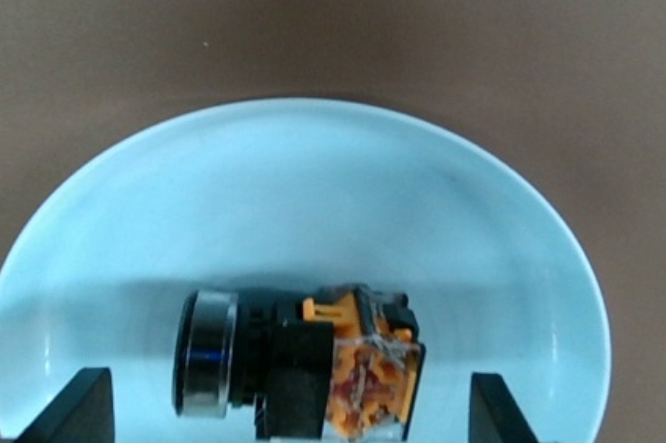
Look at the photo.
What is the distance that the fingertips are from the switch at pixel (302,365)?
7 mm

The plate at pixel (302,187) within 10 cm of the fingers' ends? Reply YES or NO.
YES

